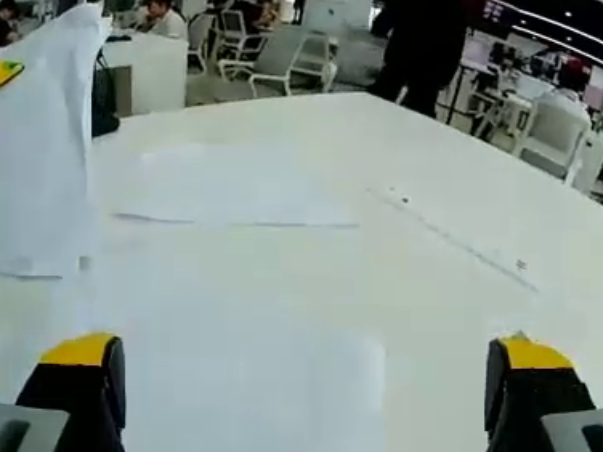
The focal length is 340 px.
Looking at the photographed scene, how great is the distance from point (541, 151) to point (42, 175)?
2479 mm

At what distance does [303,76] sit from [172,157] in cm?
314.3

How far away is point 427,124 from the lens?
888 millimetres

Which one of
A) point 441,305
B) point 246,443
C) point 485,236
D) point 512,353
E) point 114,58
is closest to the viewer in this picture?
point 512,353

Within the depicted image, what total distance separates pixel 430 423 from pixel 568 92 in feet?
8.228

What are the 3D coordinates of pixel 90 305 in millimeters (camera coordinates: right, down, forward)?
(-180, 73, 244)

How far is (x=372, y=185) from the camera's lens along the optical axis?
51.0cm

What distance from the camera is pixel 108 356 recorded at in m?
0.086

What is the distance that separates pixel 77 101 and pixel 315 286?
299mm

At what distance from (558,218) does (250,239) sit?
588 mm

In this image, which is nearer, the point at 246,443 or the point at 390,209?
the point at 246,443

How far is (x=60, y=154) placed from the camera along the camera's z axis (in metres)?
0.253

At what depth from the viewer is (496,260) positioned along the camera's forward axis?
389 millimetres

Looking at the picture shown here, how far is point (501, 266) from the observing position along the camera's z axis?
380 millimetres

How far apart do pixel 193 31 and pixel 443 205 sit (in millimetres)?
3033

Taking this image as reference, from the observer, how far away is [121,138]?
514 millimetres

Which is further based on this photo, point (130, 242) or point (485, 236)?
point (485, 236)

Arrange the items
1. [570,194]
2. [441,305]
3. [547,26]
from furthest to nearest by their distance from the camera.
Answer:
1. [547,26]
2. [570,194]
3. [441,305]

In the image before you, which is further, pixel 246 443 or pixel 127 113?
pixel 127 113

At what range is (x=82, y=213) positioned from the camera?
0.865ft

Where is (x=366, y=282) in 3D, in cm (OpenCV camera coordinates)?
(6.4, 5.7, 32.9)

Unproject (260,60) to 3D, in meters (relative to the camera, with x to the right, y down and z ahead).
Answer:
(-0.307, -1.216, 2.259)

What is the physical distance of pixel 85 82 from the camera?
0.268 meters
